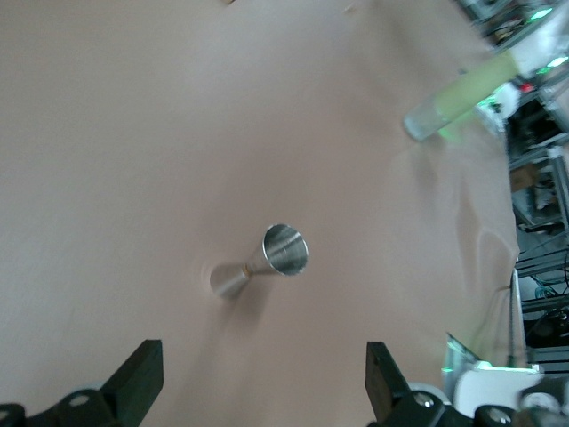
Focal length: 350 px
Input: Give the 3D distance separating the point at x=499, y=275 and the point at x=162, y=105.
A) 14.5in B) 30.9in
Output: B
Input: Compare the point at x=227, y=19 with the point at x=35, y=205: which one is closer to the camera?
A) the point at x=227, y=19 B) the point at x=35, y=205
Output: B
Input: Tell me which of the point at x=499, y=275 and the point at x=172, y=48 is more distant from the lens.
A) the point at x=172, y=48 B) the point at x=499, y=275
Output: B
Input: Verify: the point at x=347, y=244 has smaller depth from the camera than the point at x=323, y=349.
A) No B) Yes
Output: A
Input: Is the point at x=162, y=105 out past 8in from the camera?
A) Yes B) No
Output: A
Input: Compute the norm of the vector from the point at x=347, y=244 to the point at x=227, y=19.
A) 9.5in B) 27.7in C) 16.2in
Output: C
Input: Estimate how far the point at x=35, y=205 lies from the point at x=172, y=48 in the physical scene.
A) 11.1in B) 7.1in
Output: A
